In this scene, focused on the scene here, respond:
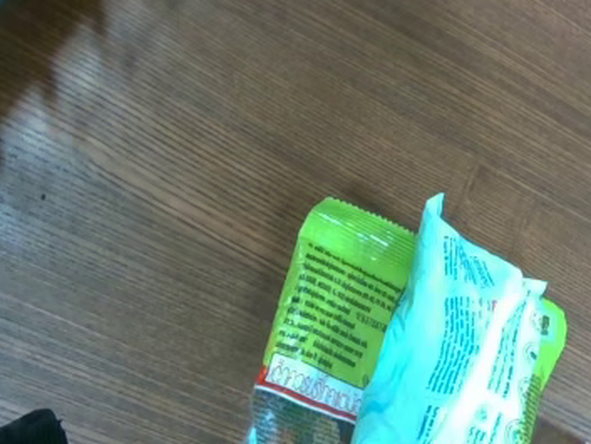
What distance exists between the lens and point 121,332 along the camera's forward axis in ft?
0.74

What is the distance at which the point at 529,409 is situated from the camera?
234mm

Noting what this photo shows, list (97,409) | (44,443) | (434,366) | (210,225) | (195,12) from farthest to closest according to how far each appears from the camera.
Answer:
1. (195,12)
2. (210,225)
3. (97,409)
4. (434,366)
5. (44,443)

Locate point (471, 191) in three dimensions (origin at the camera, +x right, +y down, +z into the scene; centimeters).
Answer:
(9.0, -1.5, 27.2)

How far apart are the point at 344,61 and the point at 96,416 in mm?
196

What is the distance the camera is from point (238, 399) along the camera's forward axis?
0.746 ft

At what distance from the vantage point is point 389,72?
0.912ft

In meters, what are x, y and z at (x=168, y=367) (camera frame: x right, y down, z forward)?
(-0.052, 0.060, 0.225)

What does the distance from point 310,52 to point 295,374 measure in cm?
15.4

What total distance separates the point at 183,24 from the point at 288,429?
0.611 feet

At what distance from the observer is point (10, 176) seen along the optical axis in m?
0.23

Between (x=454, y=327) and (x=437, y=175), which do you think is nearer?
(x=454, y=327)

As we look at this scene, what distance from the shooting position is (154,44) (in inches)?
10.08

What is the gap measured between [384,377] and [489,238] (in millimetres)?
106

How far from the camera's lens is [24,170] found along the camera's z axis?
232 mm

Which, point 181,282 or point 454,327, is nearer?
point 454,327

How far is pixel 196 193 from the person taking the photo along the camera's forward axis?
9.60 inches

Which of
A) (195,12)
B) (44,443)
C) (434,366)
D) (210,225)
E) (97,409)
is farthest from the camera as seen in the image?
(195,12)

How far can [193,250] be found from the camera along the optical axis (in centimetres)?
23.8

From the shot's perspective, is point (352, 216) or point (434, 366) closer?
point (434, 366)

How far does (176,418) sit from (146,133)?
0.399 feet

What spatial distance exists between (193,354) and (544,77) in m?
0.24

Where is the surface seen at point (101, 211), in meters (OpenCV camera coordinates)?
(-0.080, -0.004, 0.234)
